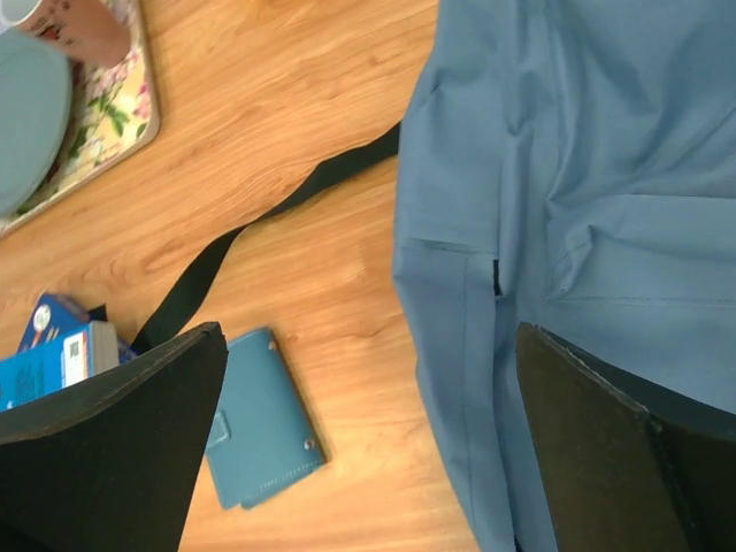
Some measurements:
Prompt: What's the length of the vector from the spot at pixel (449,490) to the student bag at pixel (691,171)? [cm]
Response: 21.7

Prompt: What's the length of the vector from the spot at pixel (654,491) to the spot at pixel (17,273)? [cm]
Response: 60.4

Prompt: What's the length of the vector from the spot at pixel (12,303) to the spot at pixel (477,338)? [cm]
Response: 49.8

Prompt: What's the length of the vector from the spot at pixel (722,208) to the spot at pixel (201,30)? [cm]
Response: 43.2

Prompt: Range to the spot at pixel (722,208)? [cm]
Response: 21.6

